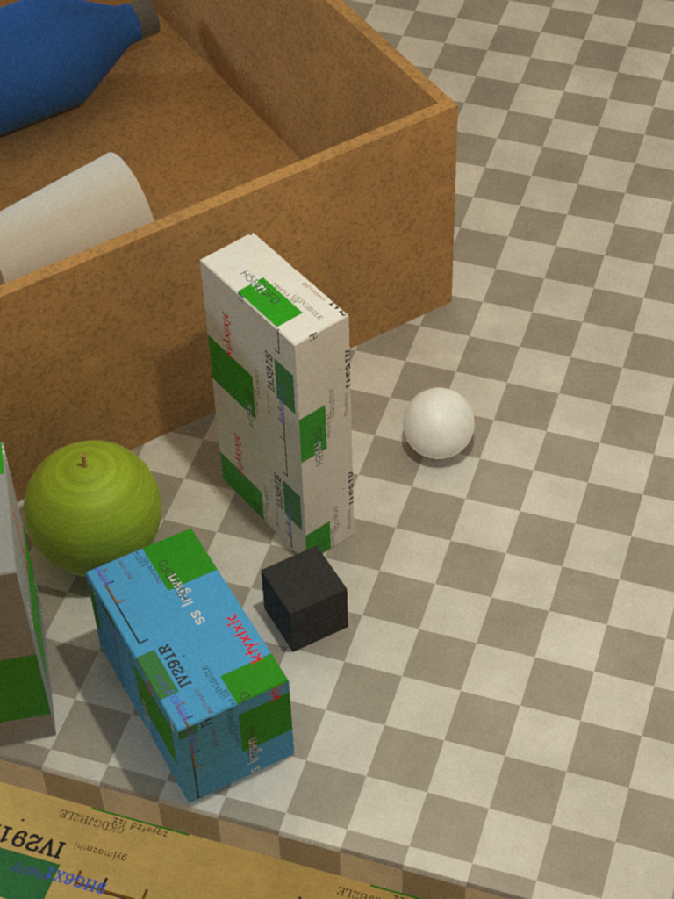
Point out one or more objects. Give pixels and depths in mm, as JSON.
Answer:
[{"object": "ball", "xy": [438, 423], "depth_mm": 1158}, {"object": "box", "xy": [281, 392], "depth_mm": 1040}]

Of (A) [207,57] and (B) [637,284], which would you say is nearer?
(B) [637,284]

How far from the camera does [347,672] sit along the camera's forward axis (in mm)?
1081

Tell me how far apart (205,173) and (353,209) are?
0.24 meters

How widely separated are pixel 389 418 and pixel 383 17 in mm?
447

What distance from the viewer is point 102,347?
1126 millimetres

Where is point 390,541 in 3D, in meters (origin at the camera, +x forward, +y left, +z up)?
(1.146, -0.034, -0.057)

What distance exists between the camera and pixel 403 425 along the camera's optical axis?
1179 millimetres

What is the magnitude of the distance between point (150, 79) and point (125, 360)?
1.299ft

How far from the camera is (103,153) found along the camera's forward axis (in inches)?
55.16

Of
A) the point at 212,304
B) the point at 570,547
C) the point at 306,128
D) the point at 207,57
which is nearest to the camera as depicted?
the point at 212,304

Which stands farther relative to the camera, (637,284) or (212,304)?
(637,284)

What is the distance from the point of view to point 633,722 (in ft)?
3.46

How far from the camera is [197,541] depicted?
1.06 meters

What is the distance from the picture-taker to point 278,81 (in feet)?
4.48

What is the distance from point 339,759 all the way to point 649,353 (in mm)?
381

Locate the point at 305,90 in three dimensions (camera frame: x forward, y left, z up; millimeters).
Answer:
(1331, 22, 258)

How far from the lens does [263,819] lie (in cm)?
101.7
